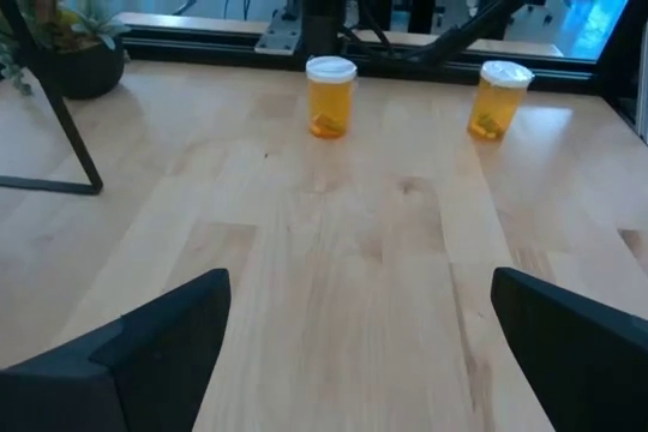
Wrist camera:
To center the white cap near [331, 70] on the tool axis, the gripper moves 0.3 inches left and 2.5 inches up.
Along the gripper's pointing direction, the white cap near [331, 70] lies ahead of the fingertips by 10.9 inches.
